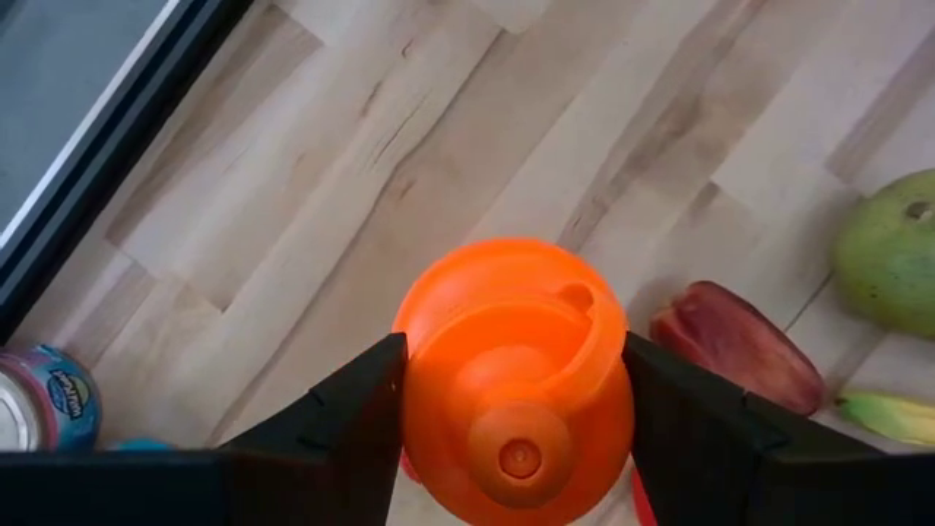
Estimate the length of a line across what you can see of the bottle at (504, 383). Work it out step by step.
Physical size ≈ 4.3 cm
Endpoints: (402, 389), (627, 377)
Size in the image = sqrt((627 - 402)^2 + (389 - 377)^2) = 225 px
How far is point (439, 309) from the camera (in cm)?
10.7
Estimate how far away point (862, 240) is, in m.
0.230
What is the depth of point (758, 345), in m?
0.213
